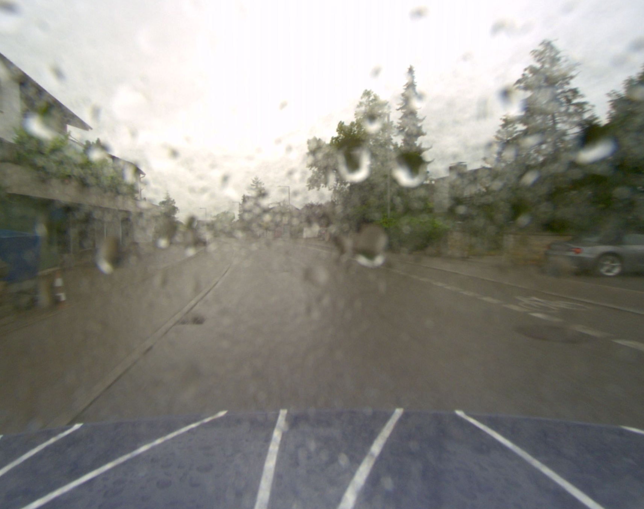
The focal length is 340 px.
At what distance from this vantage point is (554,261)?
10788mm

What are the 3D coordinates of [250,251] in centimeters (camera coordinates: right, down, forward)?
(-582, -25, 2699)

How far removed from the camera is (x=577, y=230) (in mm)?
12540

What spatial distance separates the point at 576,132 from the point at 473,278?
7167 mm

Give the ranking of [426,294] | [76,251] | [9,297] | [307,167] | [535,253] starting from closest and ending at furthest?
[9,297], [426,294], [535,253], [76,251], [307,167]

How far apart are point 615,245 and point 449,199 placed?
66.4ft

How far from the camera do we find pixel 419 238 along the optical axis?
19294 mm

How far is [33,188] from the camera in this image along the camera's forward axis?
9700 millimetres

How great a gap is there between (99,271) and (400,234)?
48.9 ft

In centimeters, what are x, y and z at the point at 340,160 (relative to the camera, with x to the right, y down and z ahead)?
(115, -640, 2317)

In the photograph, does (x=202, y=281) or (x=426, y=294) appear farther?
(x=202, y=281)

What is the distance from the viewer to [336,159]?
23082 mm

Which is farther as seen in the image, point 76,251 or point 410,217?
point 410,217

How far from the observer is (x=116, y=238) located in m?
23.3

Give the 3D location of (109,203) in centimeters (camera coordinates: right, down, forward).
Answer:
(-1119, -267, 1669)

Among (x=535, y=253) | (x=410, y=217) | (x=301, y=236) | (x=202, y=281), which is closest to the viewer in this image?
(x=202, y=281)

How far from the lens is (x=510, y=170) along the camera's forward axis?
2203 centimetres

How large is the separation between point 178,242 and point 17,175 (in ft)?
74.3

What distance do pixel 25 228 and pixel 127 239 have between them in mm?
19129

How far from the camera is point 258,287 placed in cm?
1044

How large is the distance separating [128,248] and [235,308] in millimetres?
18566

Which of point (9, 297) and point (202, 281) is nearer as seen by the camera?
point (9, 297)

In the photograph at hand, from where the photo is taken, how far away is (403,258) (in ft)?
56.6
